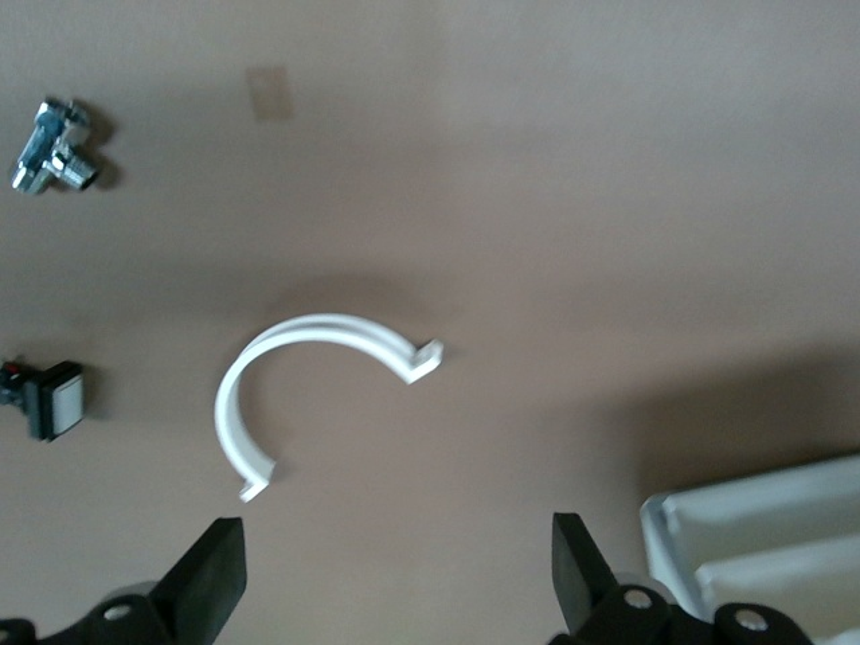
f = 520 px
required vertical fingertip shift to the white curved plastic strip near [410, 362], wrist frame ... up by 2.1 centimeters
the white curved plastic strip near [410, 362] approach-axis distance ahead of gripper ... 20.3 centimeters
